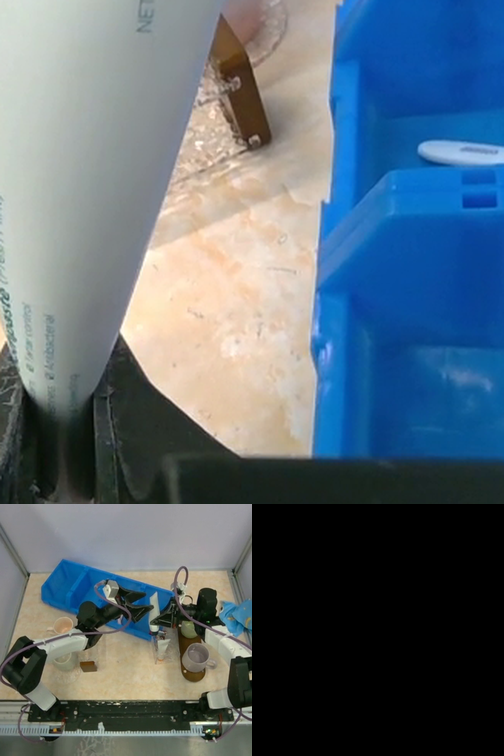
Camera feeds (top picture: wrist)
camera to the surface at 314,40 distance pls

50.5 centimeters

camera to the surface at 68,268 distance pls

7.9 centimeters

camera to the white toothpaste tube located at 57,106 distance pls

6.4 centimeters

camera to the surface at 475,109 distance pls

43.0 centimeters

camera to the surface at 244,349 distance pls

37.9 centimeters

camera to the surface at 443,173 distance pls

27.8 centimeters

